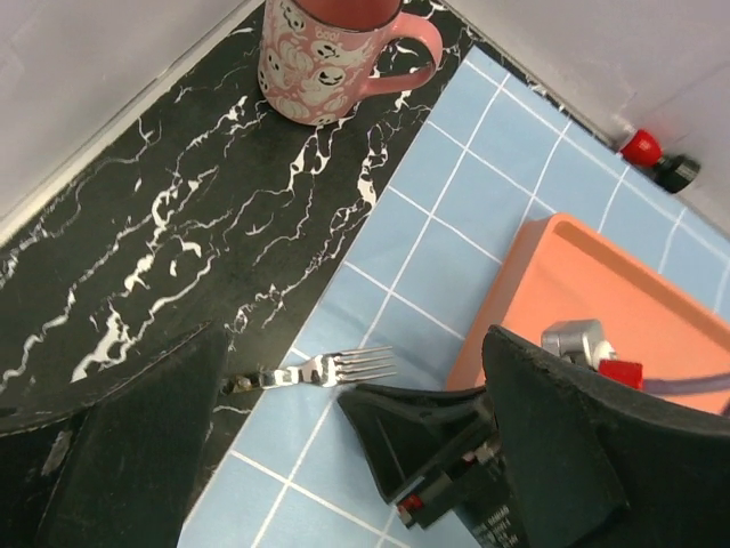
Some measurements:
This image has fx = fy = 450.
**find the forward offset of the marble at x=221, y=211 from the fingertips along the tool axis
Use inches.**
Looks like 7.0in.

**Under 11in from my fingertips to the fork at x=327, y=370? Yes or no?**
yes

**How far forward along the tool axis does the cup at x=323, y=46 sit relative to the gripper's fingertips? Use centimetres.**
21.6cm ahead.

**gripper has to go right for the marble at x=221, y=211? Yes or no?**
no

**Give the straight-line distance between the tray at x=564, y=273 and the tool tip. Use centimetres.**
32.7cm from the fingertips.

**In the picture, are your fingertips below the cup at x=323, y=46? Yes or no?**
Yes.

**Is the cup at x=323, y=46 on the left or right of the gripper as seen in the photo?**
Hmm, left.

